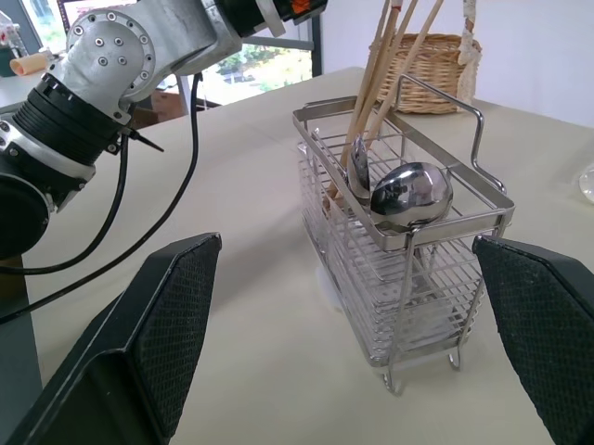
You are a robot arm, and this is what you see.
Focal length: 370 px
> Distance from point x=462, y=338 to the metal spoon located at x=410, y=194 in metres? No need to be exact.
roughly 0.15 m
> Camera-to-metal spoon located at x=410, y=194 range in metres? No need to be exact.
0.18 m or so.
> Let me know the depth of point x=518, y=247. In metres, please. No need to be exact.
Approximately 0.08 m.
> Tell me which of point x=417, y=409 and point x=254, y=251 is more distant from the lens.
Point x=254, y=251 is deeper.
> Measure point x=417, y=409 to point x=313, y=249, straight line. In metres, please. No need to be exact.
My estimate is 0.18 m.
> What distance is point x=462, y=338 from the camera at in metres? No need to be exact.
Around 0.27 m.
> I want to know how far point x=518, y=247 is from point x=278, y=331. In metres, please. No need to be exact.
It comes to 0.25 m.
